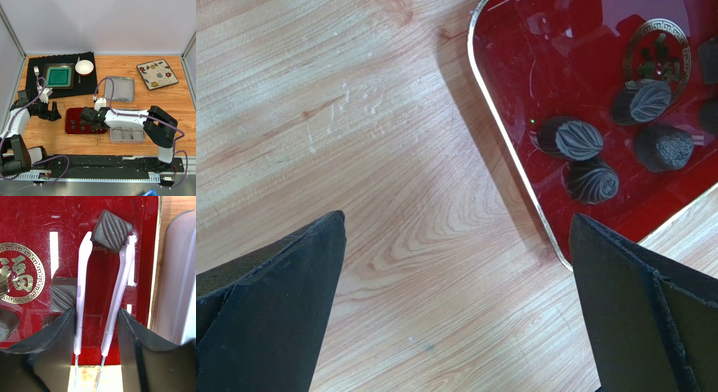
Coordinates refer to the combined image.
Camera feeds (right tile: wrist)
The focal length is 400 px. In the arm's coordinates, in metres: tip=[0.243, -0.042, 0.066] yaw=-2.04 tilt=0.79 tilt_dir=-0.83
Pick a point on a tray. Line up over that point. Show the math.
Tray: at (502, 124)
Spot straight below the gripper: (417, 194)
Offset right in the picture ≈ 0.040 m
Offset up in the picture ≈ 0.036 m
Picture right, in the arm's axes = (cos(yaw), sin(yaw)) = (cos(-2.04), sin(-2.04)) = (-0.452, -0.892)
Picture up, in the arm's axes = (-sin(yaw), cos(yaw)) = (0.892, -0.452)
Move = offset right × picture right + offset up × picture up = 0.040 × (-0.452, -0.892) + 0.036 × (0.892, -0.452) = (0.014, -0.052) m
Target = tip + move = (0.243, -0.042) + (0.014, -0.052) = (0.257, -0.094) m
Distance to move = √(0.014² + (-0.052)²) = 0.054 m
Lined up already (within 0.02 m)? 0.054 ≥ 0.02, so no
